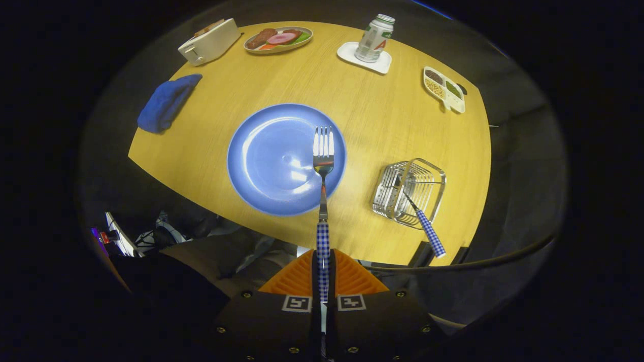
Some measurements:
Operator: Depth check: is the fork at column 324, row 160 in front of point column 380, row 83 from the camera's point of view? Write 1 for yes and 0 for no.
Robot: 1
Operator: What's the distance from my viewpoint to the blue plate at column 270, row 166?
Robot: Around 0.280 m.
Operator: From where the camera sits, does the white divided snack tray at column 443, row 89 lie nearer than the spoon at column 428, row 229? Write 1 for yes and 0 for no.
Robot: 0
